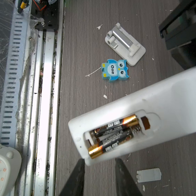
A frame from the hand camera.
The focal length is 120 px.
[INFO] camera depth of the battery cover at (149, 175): 290mm.
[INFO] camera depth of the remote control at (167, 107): 96mm.
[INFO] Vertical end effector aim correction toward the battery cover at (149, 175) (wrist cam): Down.
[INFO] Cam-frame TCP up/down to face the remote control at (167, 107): Up.
